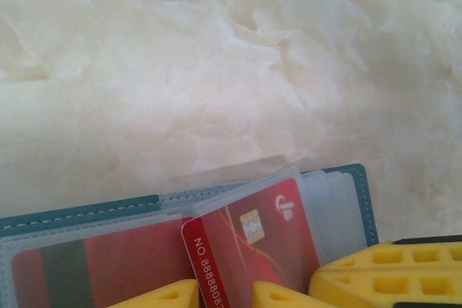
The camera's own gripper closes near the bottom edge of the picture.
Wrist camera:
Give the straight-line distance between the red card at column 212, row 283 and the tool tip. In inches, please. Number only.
0.2

